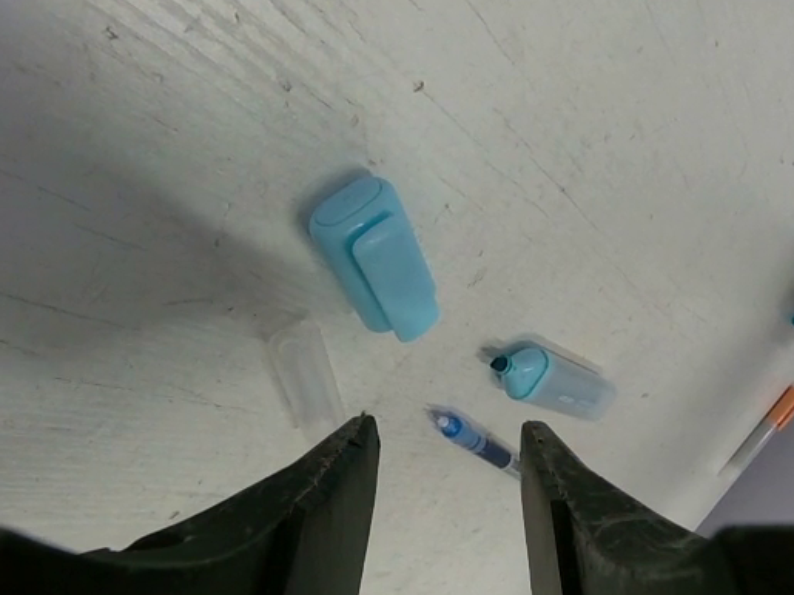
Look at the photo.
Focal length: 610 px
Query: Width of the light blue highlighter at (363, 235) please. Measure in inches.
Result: Just about 0.9 in.
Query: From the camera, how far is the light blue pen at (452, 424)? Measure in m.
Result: Estimated at 0.233 m.
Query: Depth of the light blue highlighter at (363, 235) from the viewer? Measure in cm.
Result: About 14.2 cm from the camera.
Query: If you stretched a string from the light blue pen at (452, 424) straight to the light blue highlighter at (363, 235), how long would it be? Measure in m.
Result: I'd say 0.107 m.
